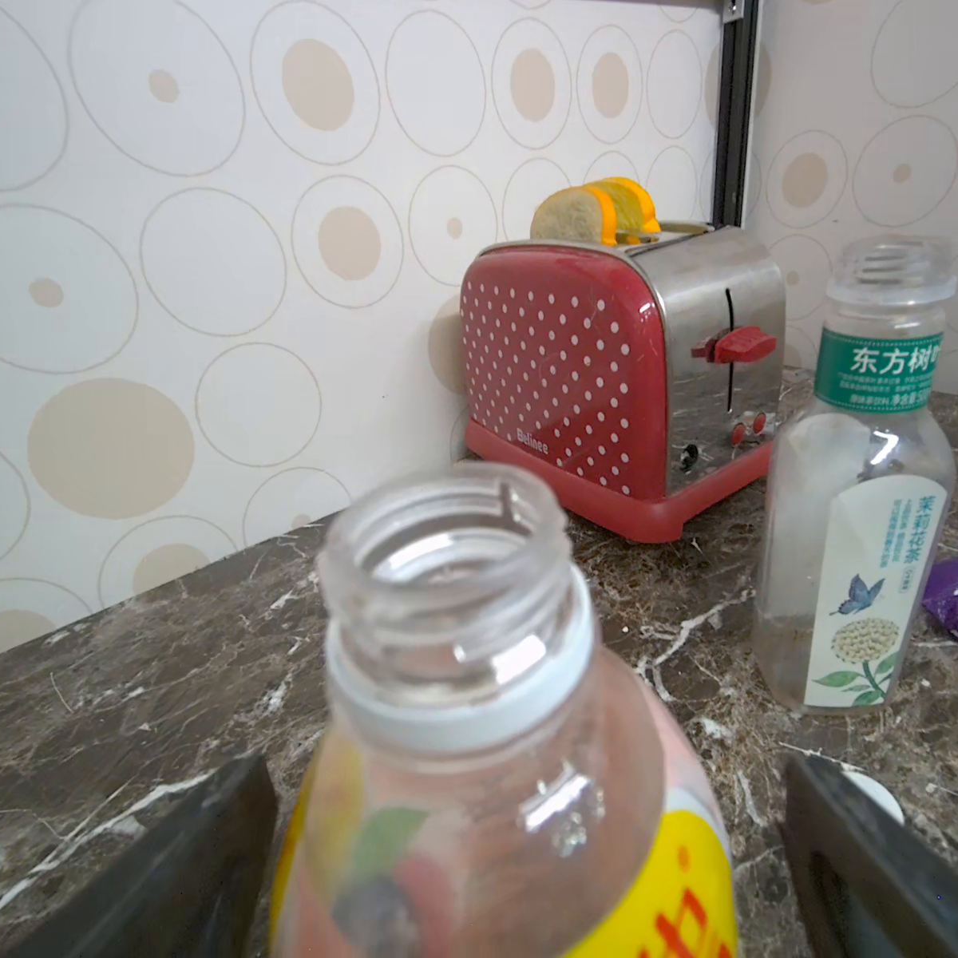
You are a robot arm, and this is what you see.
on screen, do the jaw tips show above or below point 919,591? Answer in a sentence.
The jaw tips appear below point 919,591 in the 2D image.
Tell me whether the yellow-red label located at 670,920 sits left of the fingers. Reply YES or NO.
NO
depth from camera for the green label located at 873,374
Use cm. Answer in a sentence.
I'd estimate 20.3 cm.
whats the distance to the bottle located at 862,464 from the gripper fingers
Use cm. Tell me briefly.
roughly 18.5 cm
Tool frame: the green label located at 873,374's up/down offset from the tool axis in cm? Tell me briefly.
2.9 cm up relative to the gripper axis.
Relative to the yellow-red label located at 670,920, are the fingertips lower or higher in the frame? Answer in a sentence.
In the frame, the fingertips appear higher than the yellow-red label located at 670,920.
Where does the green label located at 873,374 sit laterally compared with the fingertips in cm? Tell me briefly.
Should be 13.3 cm right.
